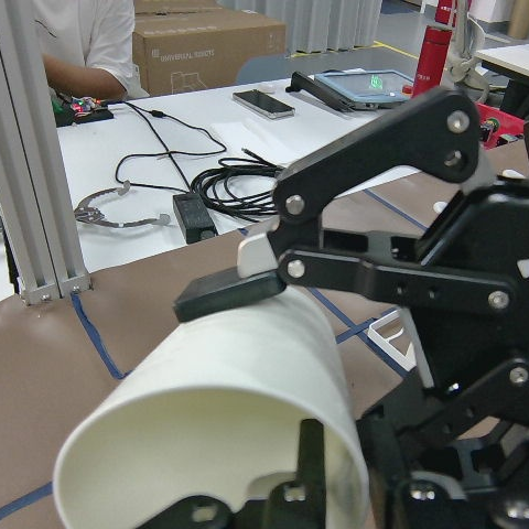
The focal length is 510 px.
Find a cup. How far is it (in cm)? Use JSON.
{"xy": [203, 419], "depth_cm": 17.6}
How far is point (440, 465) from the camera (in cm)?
17.9
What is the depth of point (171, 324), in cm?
55.3
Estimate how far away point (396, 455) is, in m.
0.134
